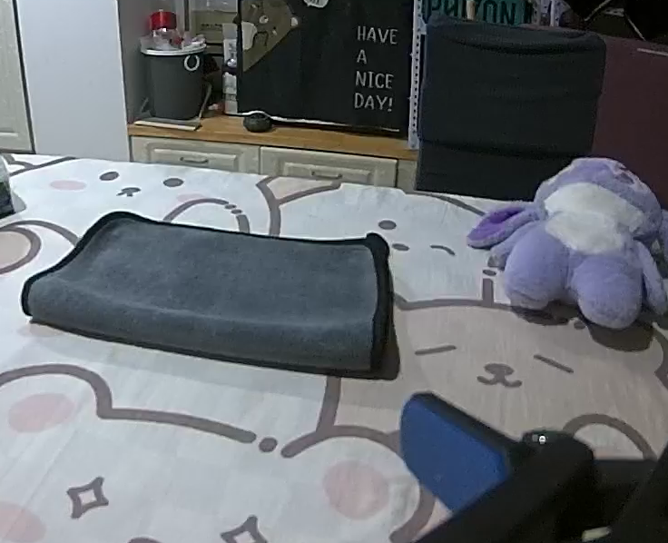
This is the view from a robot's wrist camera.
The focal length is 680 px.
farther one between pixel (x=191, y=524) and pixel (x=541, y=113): pixel (x=541, y=113)
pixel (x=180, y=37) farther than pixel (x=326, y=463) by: 1.96 m
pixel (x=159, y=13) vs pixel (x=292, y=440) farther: pixel (x=159, y=13)
